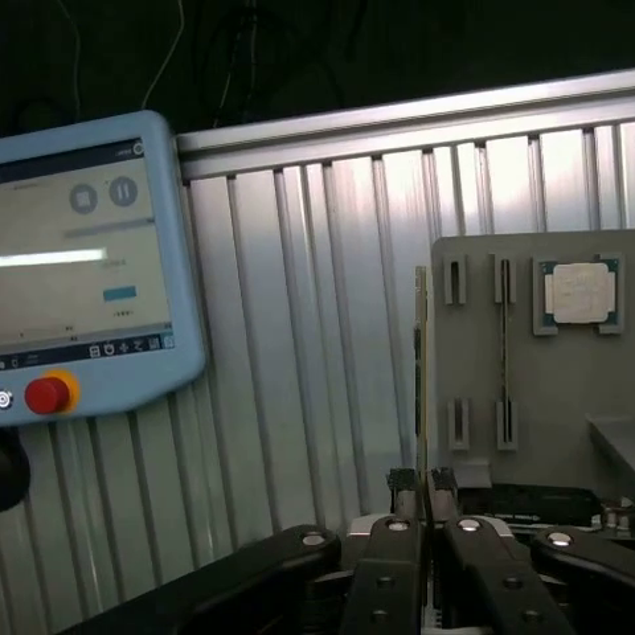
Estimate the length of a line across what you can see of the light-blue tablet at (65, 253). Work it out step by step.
Actual size ≈ 22.4 cm
Endpoints: (48, 130), (88, 415)
Apparent size = sqrt((88 - 48)^2 + (415 - 130)^2) = 288 px
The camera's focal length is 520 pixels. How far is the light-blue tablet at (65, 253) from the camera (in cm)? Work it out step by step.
Distance = focal length * actual size / apparent size = 520 * 22.4 / 288 = 40.4 cm
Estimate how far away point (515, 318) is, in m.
0.395
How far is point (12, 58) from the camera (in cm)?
130.8
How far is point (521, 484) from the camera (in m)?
0.387
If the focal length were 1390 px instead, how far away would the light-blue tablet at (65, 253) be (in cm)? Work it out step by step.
Distance = focal length * actual size / apparent size = 1390 * 22.4 / 288 = 108.1 cm
